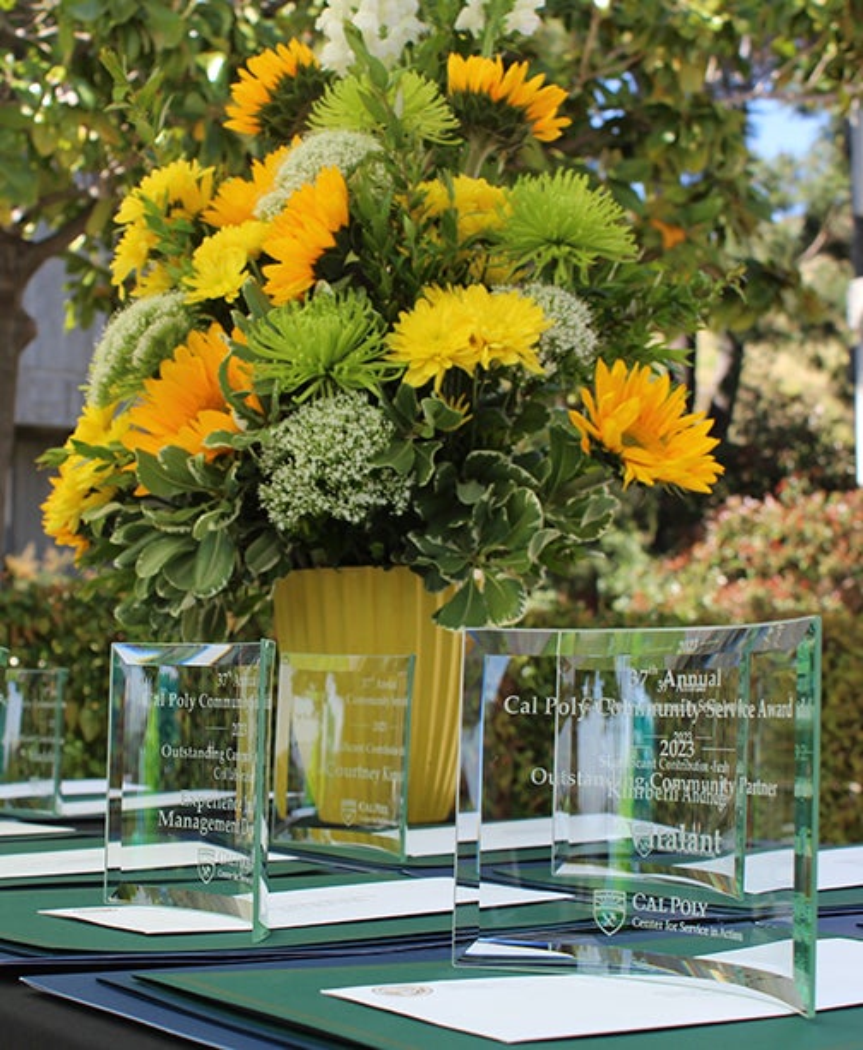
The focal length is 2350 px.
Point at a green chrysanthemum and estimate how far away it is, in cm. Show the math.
Location: (321, 346)
Edges: (247, 348), (382, 345)
Size in the image = √((382 − 247)² + (348 − 345)²) = 135 px
Physical size ≈ 9.8 cm
Distance from the camera = focal length × physical size / size in the image = 2350 × 9.8 / 135 = 170.6 cm
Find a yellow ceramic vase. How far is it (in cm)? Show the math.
Location: (387, 632)
Edges: (329, 571), (452, 807)
Size in the image = √((452 − 329)² + (807 − 571)²) = 266 px
Physical size ≈ 21.2 cm
Distance from the camera = focal length × physical size / size in the image = 2350 × 21.2 / 266 = 187.3 cm
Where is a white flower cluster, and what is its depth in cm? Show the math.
Location: (329, 465)
Edges: (261, 501), (391, 430)
Size in the image = √((391 − 261)² + (501 − 430)²) = 148 px
Physical size ≈ 10.7 cm
Distance from the camera = focal length × physical size / size in the image = 2350 × 10.7 / 148 = 169.9 cm
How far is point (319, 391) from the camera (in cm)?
171.9
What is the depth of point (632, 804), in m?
1.307
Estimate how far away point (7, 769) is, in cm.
200.3
